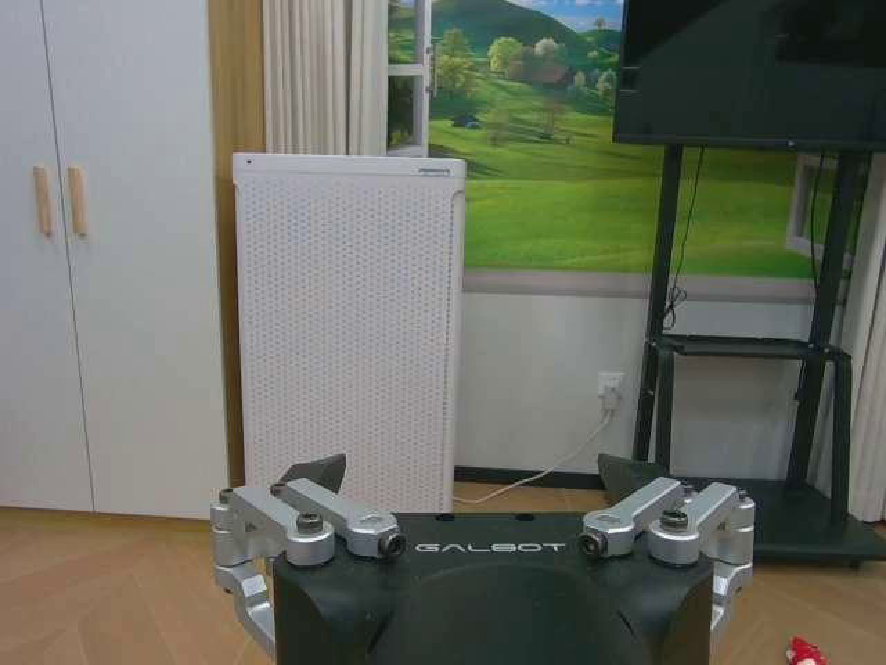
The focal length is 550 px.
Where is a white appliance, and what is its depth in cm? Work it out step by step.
Position in the image: (349, 333)
Edges: (240, 331), (459, 335)
Size in the image = sqrt((459 - 240)^2 + (335 - 331)^2) = 219 px
Actual size ≈ 54.7 cm
Distance = focal length * actual size / size in the image = 550 * 54.7 / 219 = 137.4 cm
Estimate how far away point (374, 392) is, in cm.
137.1
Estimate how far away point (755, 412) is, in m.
1.842
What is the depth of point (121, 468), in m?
1.493
